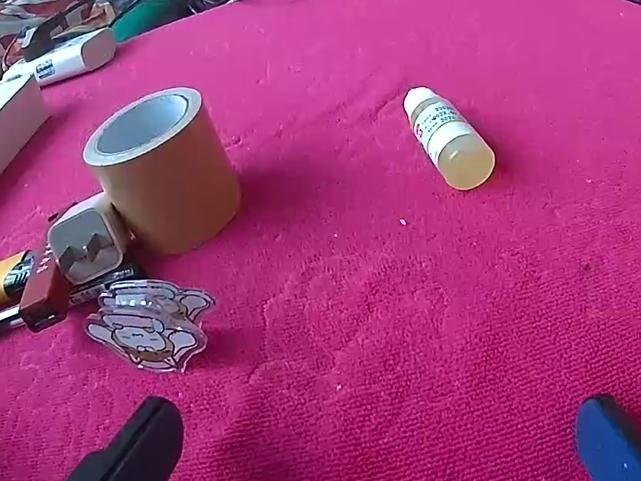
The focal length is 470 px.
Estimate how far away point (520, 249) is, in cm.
15.1
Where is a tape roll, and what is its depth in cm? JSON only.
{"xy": [155, 156], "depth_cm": 14.3}
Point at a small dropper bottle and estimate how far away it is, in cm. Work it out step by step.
Position in the image: (448, 138)
Edge pixels: (426, 153), (465, 120)
Apparent span = √((465 - 426)² + (153 - 120)²) = 51 px
True span ≈ 1.9 cm
Depth = focal length × true span / apparent span = 470 × 1.9 / 51 = 17.5 cm
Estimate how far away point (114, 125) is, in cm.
16.3
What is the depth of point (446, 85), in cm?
22.5
